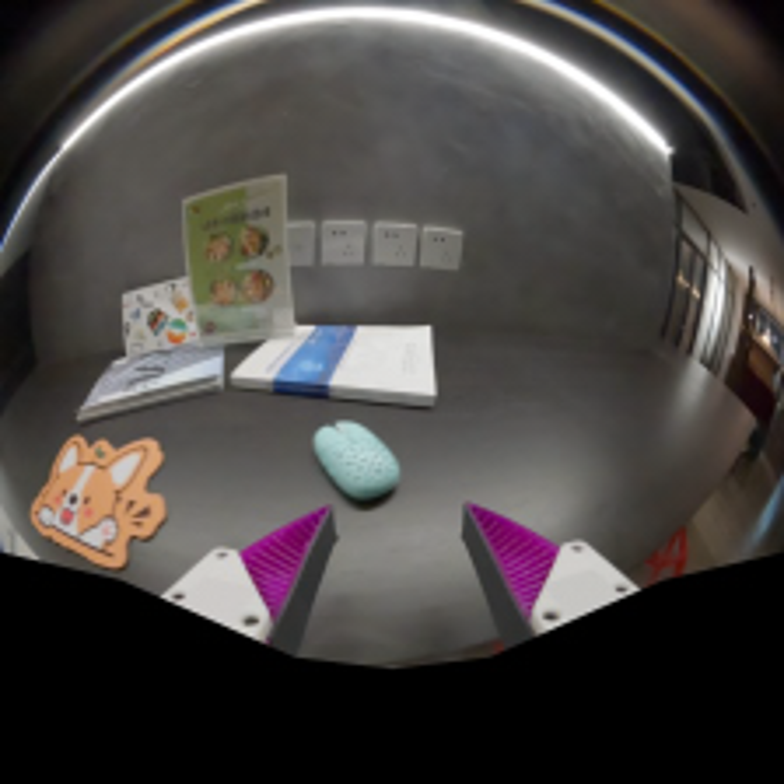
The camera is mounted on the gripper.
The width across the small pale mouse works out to six centimetres.
